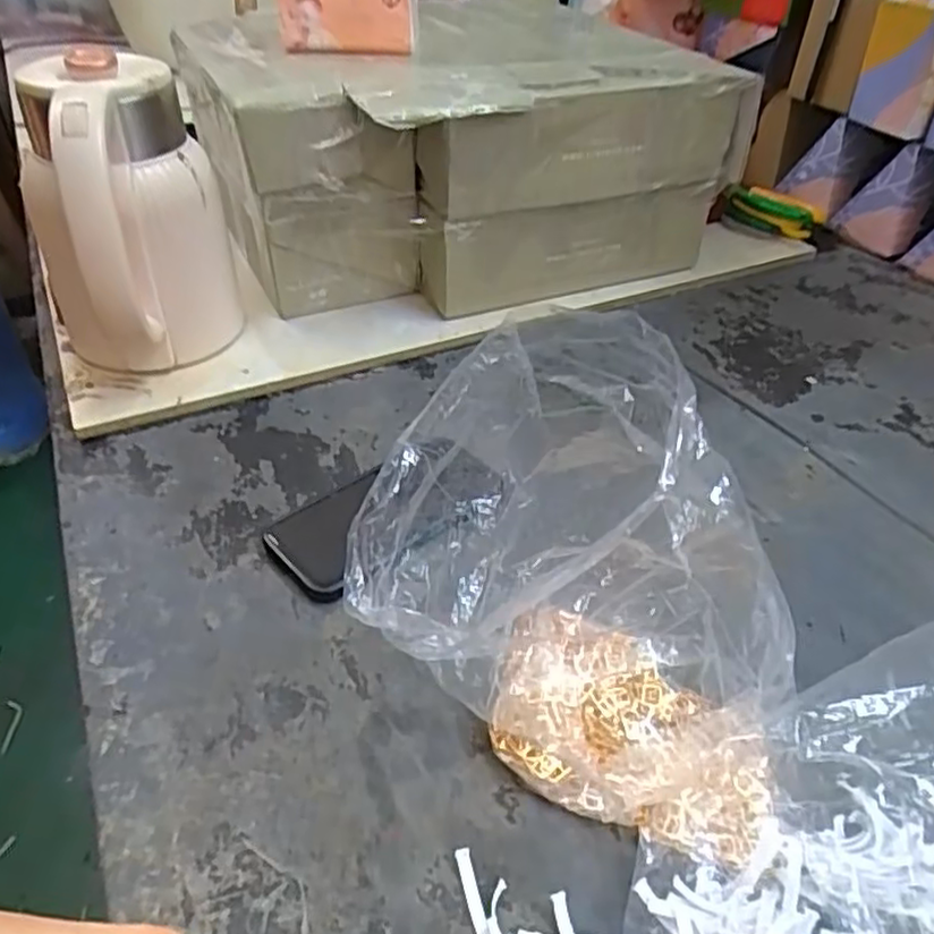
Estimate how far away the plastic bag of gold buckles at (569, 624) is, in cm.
33.7
